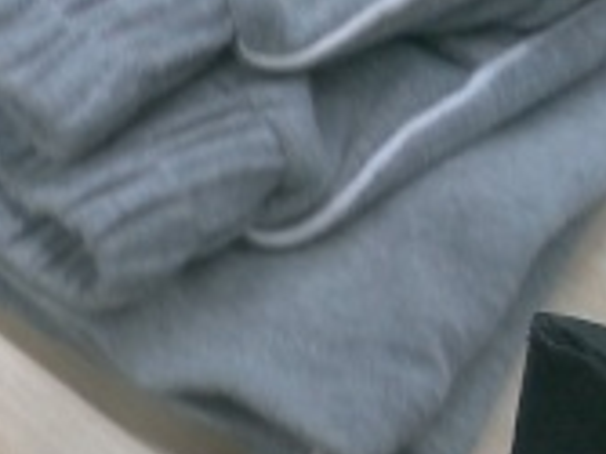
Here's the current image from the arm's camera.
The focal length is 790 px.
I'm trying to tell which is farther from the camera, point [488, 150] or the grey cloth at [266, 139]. Point [488, 150]
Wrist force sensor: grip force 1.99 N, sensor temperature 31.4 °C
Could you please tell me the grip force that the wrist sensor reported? The reported grip force is 1.99 N.
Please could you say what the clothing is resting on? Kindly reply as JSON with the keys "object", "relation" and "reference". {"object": "grey clothing", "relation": "on", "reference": "light-coloured surface"}
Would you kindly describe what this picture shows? A slightly blurry close-up shows folded grey clothing with ribbed cuffs and pale piping lying on a light-coloured surface, with a dark object at the lower right edge.
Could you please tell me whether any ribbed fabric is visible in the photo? Yes, there is.
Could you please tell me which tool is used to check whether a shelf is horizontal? A spirit level.
